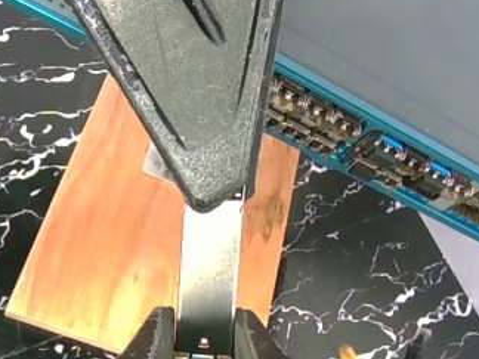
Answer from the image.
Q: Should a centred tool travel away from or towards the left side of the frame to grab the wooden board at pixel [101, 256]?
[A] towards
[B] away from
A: A
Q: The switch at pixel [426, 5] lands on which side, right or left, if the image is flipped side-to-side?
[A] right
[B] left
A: B
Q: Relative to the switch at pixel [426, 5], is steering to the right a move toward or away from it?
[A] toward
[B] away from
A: A
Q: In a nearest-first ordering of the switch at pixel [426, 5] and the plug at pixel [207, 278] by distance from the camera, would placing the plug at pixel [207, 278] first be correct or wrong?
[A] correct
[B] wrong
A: A
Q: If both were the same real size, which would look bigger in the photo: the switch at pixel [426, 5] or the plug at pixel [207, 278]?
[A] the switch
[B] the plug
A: B
